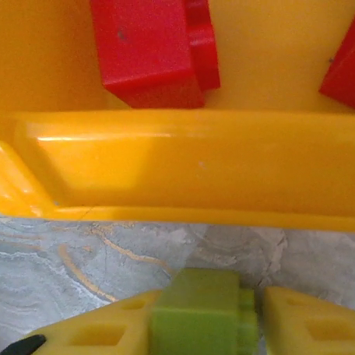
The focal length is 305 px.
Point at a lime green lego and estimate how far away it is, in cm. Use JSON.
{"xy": [199, 327], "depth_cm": 6.6}
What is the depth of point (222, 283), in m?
0.084
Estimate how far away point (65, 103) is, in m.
0.070
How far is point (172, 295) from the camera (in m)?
0.075
